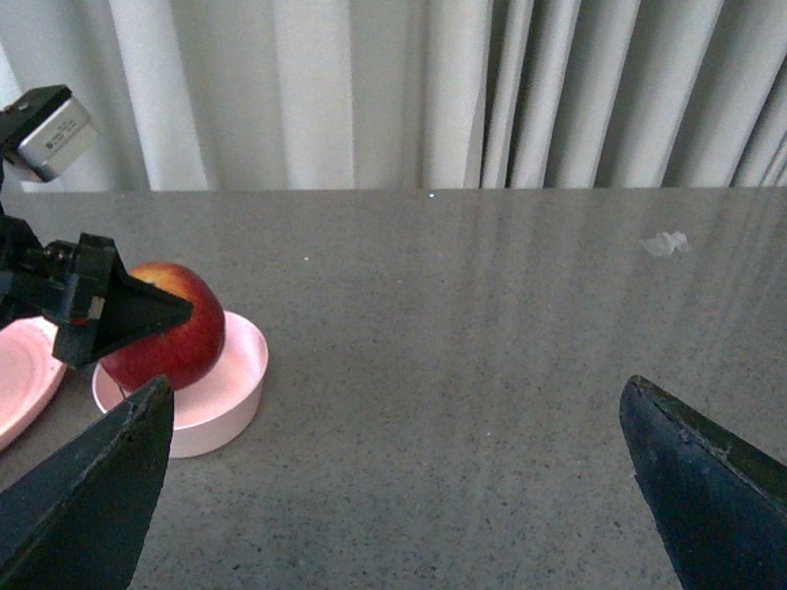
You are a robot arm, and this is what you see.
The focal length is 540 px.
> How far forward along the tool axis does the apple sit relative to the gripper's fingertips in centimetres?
19.0
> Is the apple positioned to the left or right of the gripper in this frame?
left
